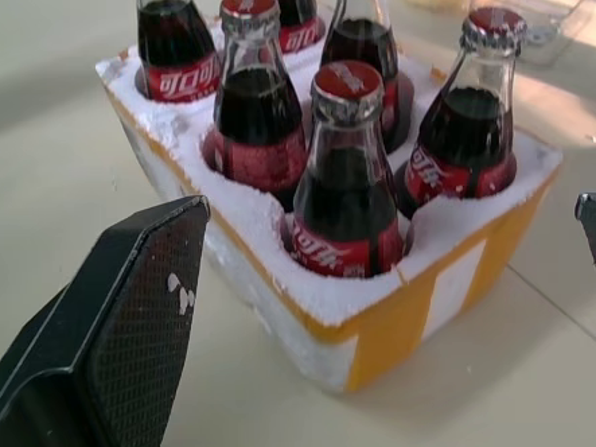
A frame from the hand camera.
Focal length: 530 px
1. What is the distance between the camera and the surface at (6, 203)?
It's roughly 39.3 centimetres from the lens.
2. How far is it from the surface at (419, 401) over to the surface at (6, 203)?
Around 31.7 centimetres, point to point.
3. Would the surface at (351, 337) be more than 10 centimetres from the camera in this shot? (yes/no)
Yes.
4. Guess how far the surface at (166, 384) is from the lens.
About 8.0 centimetres from the camera.
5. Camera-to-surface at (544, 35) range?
About 49.7 centimetres from the camera.
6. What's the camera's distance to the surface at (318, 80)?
I'd say 19.7 centimetres.
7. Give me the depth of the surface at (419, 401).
Somewhere near 28.7 centimetres.
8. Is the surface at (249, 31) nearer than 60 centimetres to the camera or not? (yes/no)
Yes.
